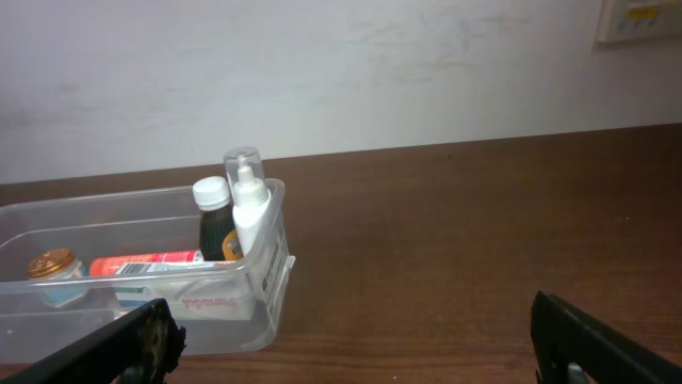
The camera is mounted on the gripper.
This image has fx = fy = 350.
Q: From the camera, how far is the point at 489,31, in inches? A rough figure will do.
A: About 20 in
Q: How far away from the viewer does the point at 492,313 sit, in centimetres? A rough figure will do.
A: About 29 cm
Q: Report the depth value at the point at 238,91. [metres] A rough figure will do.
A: About 0.59 m
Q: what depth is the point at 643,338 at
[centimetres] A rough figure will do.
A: About 26 cm
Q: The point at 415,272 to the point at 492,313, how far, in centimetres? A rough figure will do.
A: About 8 cm
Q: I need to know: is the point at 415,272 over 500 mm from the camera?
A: No
